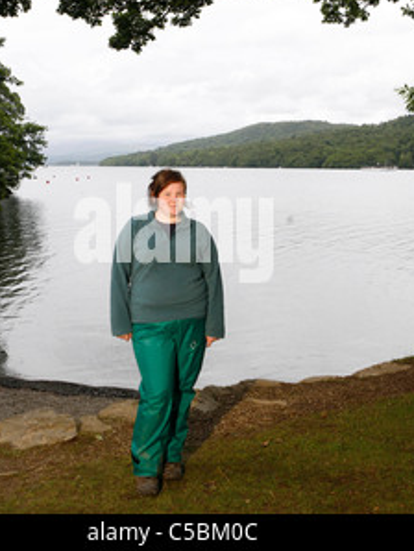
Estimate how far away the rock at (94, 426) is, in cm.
625.2
